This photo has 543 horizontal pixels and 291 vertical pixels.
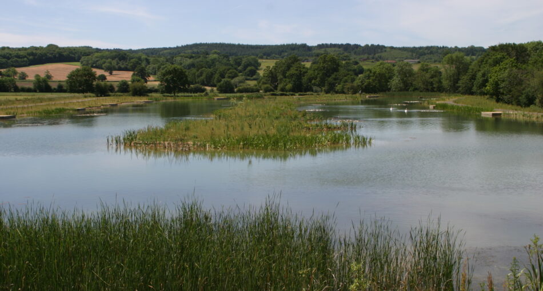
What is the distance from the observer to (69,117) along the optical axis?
38688 mm

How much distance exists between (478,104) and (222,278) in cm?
4680

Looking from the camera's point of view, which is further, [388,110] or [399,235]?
[388,110]

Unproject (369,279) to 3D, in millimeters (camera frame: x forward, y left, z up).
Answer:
(6086, -1308, -1796)

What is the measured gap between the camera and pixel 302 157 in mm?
18297

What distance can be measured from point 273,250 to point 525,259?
429 cm

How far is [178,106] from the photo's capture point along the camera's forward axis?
5650 cm

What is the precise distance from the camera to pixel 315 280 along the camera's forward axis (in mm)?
5781

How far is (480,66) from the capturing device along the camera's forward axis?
72.2 meters

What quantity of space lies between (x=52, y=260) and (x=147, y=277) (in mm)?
1242

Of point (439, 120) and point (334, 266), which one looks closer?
point (334, 266)

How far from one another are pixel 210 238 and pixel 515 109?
42037 millimetres

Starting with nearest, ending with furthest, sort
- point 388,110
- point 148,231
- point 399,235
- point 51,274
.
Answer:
point 51,274, point 148,231, point 399,235, point 388,110

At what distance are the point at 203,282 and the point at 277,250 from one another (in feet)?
4.52

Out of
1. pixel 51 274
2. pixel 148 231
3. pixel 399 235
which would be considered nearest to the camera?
pixel 51 274

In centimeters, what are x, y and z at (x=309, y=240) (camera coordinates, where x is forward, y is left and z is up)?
(685, -57, -143)

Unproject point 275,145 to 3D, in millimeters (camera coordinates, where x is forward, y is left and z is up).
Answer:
(20203, -190, -13)

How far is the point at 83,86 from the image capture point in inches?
2881

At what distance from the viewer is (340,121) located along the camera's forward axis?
32.2 meters

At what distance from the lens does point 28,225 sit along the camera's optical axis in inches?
285

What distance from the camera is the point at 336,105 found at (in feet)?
200

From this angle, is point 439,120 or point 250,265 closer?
point 250,265

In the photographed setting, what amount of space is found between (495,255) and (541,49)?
8152cm
